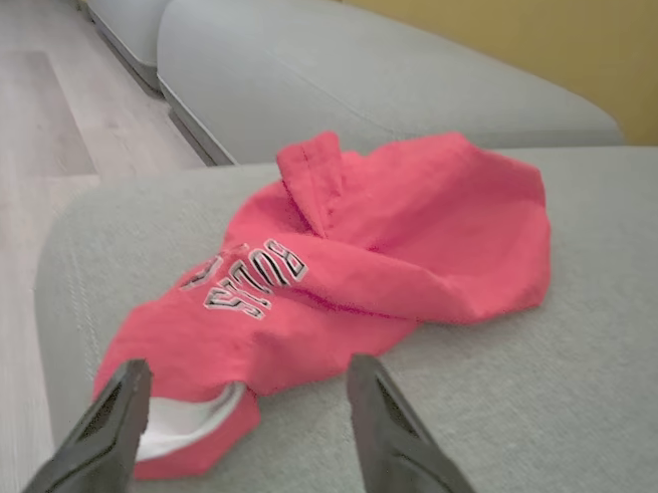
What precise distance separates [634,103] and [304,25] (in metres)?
0.655

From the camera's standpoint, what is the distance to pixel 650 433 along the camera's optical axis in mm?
289

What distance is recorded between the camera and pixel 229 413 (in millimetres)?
208

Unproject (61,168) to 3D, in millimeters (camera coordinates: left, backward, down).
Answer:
(680, -1211, -203)

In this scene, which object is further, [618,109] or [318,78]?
[618,109]

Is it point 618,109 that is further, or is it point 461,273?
point 618,109

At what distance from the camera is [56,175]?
1169 millimetres

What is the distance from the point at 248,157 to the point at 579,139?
579 millimetres

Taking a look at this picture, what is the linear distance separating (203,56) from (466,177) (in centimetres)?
106.0

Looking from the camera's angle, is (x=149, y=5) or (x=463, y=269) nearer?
(x=463, y=269)

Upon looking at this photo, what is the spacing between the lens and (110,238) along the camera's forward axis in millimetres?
354

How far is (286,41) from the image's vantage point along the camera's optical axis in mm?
1022

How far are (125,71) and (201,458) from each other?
2.096m

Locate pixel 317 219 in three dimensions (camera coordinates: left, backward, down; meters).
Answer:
(0.007, -0.307, -0.015)

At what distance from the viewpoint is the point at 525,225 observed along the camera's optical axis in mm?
358

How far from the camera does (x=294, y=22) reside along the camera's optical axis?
1.149 m

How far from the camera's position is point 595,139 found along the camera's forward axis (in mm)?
929

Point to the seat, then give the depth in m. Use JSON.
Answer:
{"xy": [607, 383], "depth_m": 0.317}
